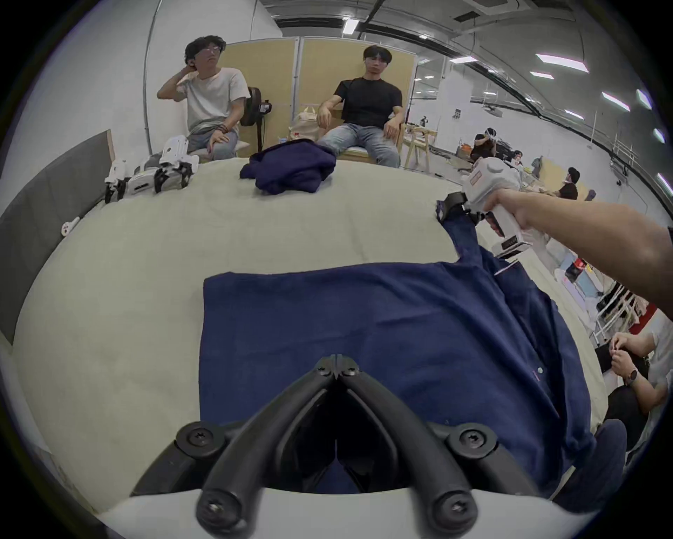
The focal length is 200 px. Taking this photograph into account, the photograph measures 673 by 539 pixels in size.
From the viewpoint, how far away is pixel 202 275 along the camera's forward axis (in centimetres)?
25.7

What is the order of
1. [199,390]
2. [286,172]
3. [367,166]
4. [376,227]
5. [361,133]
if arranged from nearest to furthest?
1. [199,390]
2. [376,227]
3. [286,172]
4. [367,166]
5. [361,133]

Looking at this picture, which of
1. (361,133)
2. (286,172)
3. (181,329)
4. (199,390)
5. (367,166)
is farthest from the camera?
(361,133)

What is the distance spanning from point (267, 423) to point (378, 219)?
41.3 cm

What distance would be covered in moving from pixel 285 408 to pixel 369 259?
27.6cm

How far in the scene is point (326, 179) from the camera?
1.877 feet

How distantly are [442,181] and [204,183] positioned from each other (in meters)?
0.994

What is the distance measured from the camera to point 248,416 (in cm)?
13.9

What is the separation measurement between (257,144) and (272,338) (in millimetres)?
1778

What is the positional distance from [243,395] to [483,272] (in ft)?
1.260

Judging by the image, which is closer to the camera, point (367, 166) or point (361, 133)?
point (367, 166)

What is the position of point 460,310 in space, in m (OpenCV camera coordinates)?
(0.168, 0.055, 0.234)

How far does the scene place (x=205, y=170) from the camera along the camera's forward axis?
0.632 meters

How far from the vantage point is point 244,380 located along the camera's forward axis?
164mm

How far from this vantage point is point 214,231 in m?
0.337

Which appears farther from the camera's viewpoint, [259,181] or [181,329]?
[259,181]

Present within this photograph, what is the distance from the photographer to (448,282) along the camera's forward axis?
0.273 meters

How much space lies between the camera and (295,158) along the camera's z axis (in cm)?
48.8

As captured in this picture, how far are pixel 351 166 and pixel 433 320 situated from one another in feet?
2.252

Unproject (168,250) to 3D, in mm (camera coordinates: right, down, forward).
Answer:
(-319, -39, 289)

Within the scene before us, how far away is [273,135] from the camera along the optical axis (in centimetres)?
142.3

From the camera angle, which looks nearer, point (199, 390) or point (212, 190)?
point (199, 390)

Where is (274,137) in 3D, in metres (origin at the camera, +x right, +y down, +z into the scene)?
(-0.538, -1.156, 1.436)
